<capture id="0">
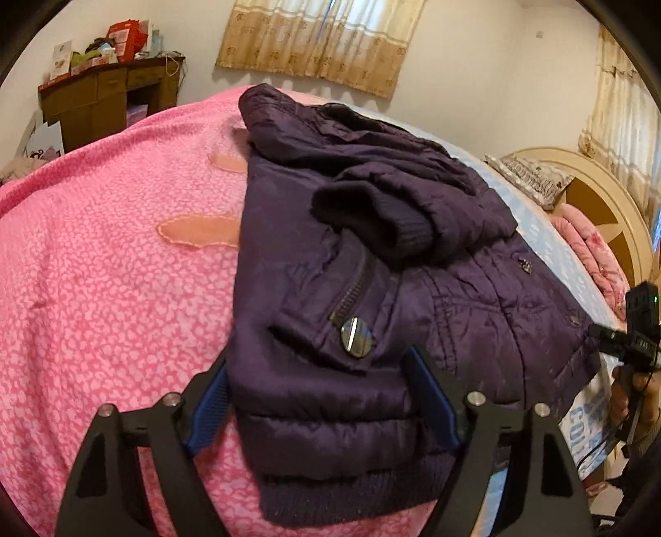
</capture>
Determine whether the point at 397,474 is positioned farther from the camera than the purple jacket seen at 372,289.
no
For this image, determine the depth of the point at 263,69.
~1.326 m
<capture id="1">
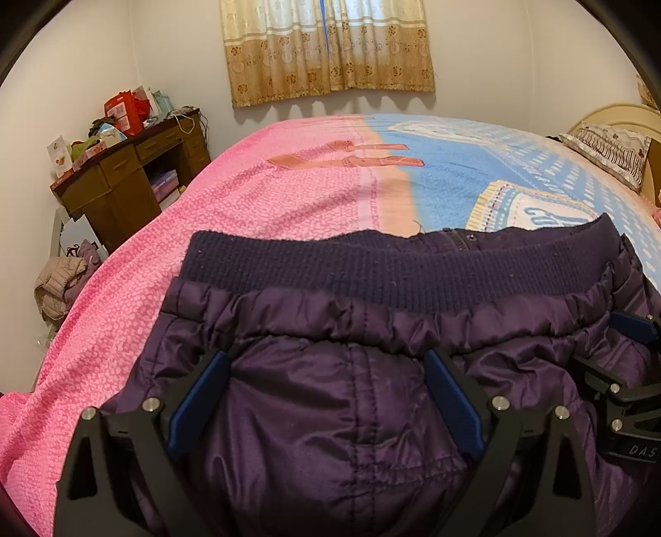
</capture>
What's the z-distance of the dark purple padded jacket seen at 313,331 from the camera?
~0.120 m
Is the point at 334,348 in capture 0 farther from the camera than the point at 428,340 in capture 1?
no
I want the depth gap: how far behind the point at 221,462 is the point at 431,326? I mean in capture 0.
~0.046 m
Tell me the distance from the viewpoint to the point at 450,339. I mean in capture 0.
~0.109 m
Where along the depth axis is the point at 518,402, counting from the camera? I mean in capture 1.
~0.085 m
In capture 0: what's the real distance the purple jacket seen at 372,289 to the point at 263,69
~2.038 m
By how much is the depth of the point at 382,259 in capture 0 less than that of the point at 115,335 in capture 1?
0.026 m
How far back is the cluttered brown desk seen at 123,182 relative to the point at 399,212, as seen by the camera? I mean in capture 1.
~0.610 m
